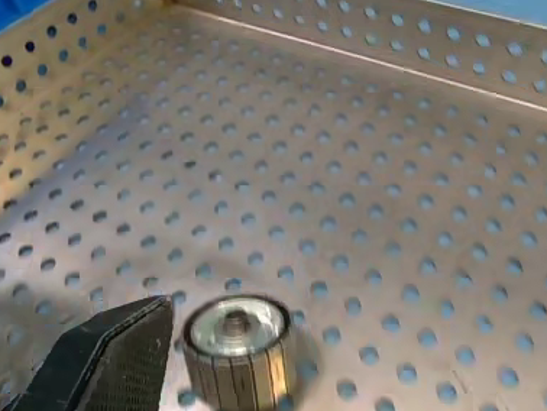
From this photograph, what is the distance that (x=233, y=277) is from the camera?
221mm

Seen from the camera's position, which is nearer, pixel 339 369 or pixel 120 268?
pixel 339 369

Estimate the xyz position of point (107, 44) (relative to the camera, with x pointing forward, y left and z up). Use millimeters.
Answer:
(346, 96, 93)

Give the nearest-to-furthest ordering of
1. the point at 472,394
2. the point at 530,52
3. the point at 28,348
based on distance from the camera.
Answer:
1. the point at 472,394
2. the point at 28,348
3. the point at 530,52

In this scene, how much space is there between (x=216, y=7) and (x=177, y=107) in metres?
0.087

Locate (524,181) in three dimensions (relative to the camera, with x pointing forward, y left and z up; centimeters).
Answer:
(23.4, -10.5, 1.0)

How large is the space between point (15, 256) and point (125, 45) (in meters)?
0.154

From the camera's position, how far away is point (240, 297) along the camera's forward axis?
0.610 ft

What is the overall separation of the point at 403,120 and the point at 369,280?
0.302 feet

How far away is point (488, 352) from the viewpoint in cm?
18.4

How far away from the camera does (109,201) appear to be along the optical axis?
0.848 ft

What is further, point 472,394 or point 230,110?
point 230,110

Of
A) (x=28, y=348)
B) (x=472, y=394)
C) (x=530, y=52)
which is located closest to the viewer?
(x=472, y=394)

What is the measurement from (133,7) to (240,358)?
258 mm

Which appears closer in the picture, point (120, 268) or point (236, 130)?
point (120, 268)

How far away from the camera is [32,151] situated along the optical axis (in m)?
0.289

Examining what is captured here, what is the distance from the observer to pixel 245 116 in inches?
11.28

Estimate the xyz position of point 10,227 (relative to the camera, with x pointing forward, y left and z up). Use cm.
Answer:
(25.6, 11.4, -1.0)

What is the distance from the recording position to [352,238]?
22.6cm

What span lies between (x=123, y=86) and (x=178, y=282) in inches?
5.50

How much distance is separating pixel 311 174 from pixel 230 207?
39 mm

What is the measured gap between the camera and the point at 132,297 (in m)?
0.221

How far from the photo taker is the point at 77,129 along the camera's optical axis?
29.6 cm
